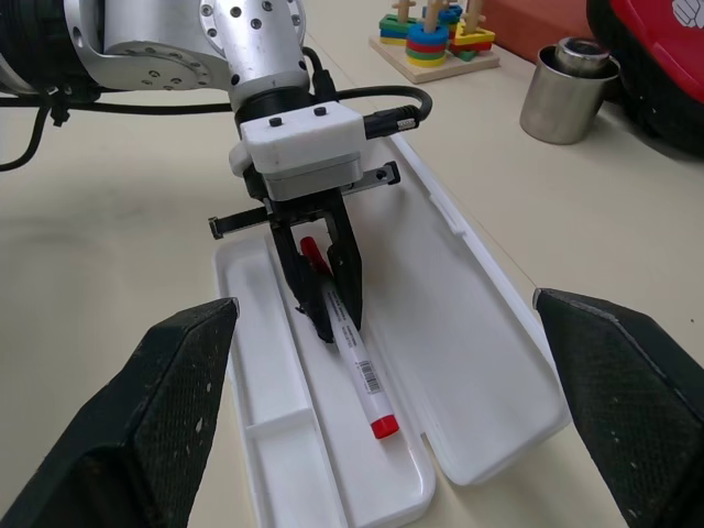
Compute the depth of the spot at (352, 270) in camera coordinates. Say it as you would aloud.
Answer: Twenty-five centimetres.
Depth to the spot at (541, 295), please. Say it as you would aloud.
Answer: Ten centimetres.
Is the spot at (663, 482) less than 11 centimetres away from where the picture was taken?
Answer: Yes.
